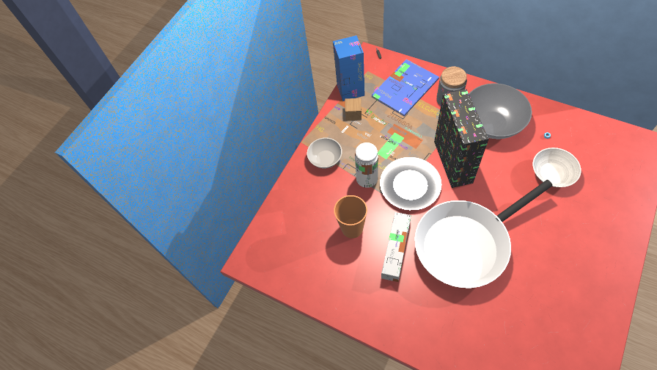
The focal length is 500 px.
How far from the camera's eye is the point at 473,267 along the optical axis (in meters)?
1.269

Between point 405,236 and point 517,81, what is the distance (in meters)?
0.855

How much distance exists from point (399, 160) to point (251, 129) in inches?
21.92

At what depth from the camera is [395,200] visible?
54.00 inches

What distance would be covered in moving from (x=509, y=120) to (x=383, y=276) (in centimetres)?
62.1

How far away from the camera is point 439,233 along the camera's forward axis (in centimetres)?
132.2

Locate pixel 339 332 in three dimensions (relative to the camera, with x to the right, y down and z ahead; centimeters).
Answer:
(2.8, 36.6, 123.3)

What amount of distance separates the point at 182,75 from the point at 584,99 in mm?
1332

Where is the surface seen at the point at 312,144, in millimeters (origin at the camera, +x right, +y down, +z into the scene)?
(-46, -118, 1460)

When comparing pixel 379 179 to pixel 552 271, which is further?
pixel 379 179

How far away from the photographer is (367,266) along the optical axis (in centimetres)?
129.7

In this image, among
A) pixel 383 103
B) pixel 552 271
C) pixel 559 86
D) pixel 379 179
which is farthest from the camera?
pixel 559 86

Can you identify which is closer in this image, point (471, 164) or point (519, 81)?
point (471, 164)

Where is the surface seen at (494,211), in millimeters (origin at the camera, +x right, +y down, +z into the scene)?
(451, 71, 1345)

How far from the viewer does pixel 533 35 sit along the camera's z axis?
1591 millimetres

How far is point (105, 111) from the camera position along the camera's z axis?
3.502 feet

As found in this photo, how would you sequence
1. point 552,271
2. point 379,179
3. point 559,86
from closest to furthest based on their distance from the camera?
point 552,271
point 379,179
point 559,86

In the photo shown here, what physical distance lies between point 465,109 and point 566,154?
0.358 metres

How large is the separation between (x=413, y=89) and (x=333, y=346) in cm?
101.5

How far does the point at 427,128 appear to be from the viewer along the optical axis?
58.79 inches

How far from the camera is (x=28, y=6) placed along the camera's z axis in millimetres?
1962

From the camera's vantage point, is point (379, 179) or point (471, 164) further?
point (379, 179)

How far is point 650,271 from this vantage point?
194.3 centimetres
